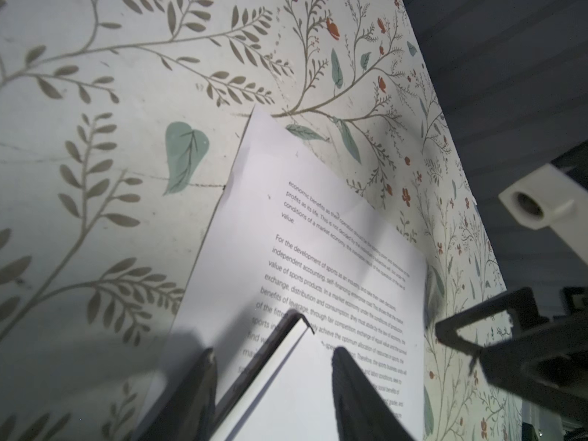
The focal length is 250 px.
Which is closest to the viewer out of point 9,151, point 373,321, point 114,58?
point 9,151

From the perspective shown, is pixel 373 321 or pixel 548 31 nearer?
pixel 373 321

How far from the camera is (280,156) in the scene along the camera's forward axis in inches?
5.53

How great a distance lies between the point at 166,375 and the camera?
0.277 feet

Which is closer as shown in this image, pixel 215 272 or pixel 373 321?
pixel 215 272

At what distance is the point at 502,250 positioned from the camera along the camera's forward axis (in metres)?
0.494

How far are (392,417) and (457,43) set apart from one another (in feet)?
1.578

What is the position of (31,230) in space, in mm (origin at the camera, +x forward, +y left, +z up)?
(66, 77, -3)

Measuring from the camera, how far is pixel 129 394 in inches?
2.99

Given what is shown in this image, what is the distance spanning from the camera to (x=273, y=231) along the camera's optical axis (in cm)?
12.8

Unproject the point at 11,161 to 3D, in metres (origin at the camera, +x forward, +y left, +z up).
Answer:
(0.065, 0.083, 0.016)

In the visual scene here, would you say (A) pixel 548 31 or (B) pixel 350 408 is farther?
(A) pixel 548 31

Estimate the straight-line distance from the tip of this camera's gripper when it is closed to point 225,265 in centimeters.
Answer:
4.1

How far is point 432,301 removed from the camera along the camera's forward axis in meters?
0.247

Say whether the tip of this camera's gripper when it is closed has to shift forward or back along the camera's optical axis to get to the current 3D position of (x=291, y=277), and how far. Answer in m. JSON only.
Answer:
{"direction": "forward", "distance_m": 0.038}

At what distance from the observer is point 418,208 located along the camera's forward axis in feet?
0.854

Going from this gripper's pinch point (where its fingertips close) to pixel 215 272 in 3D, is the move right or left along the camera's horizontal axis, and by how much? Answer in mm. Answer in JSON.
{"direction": "left", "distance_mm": 25}

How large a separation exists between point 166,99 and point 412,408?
245mm

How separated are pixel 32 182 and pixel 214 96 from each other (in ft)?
0.255

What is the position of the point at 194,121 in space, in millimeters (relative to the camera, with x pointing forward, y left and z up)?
(107, 45, 41)

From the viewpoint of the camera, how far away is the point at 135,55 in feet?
0.309

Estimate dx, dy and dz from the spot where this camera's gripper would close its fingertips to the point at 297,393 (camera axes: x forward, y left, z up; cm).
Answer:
(2.4, -1.0, -2.5)

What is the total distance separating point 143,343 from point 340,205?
132 mm

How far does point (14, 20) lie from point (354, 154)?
182 millimetres

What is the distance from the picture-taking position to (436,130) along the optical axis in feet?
1.114

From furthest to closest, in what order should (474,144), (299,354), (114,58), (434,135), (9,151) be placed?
(474,144), (434,135), (299,354), (114,58), (9,151)

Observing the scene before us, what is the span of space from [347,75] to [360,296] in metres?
0.163
